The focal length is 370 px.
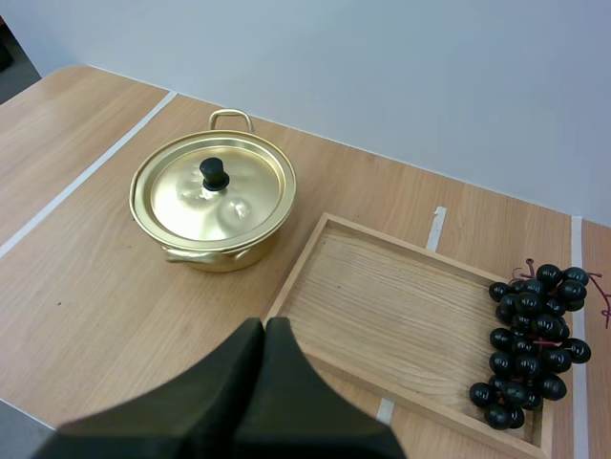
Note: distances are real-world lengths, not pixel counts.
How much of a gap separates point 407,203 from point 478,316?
165mm

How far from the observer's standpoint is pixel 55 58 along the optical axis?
66.0 cm

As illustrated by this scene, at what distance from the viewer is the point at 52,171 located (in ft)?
1.611

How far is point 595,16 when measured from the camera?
314 millimetres

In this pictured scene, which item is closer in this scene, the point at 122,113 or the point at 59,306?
the point at 59,306

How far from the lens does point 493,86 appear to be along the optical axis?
393 mm

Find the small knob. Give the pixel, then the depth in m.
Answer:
[215,174], 0.364 m

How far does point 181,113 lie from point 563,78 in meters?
0.493

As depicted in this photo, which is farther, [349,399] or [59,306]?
[59,306]

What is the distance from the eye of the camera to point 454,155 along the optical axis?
1.572 feet

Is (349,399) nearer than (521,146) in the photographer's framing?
Yes

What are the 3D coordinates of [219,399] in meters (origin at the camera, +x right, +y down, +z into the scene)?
(-0.016, 0.029, 0.065)

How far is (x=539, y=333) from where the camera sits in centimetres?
31.5

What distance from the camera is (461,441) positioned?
32.0 cm

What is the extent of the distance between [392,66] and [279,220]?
0.225 meters

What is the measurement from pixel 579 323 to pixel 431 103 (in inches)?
11.39

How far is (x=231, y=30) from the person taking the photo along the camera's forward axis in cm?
47.1

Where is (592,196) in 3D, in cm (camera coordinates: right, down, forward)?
(34.3, -4.3, 44.4)
